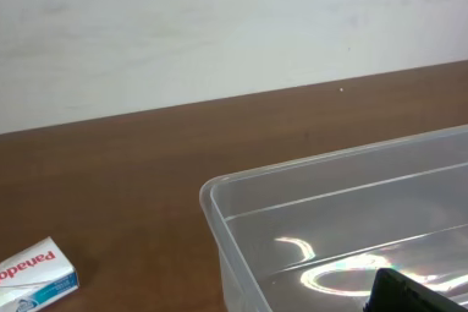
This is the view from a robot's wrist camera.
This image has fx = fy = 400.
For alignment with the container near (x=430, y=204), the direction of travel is right.
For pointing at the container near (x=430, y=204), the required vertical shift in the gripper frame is down.
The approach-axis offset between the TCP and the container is 0.20 meters.
